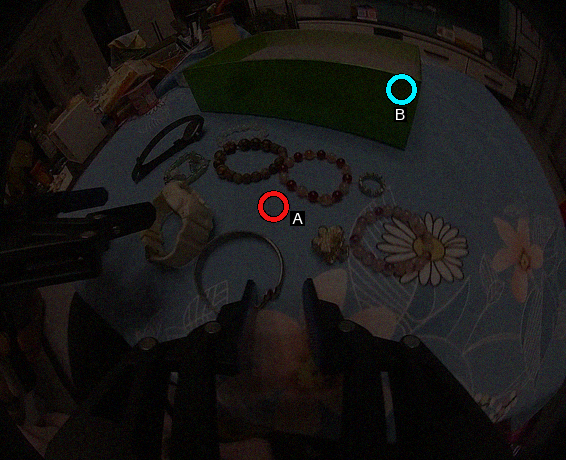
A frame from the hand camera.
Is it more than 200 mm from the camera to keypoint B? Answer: No
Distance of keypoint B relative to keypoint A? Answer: 141 mm
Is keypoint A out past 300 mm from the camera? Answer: No
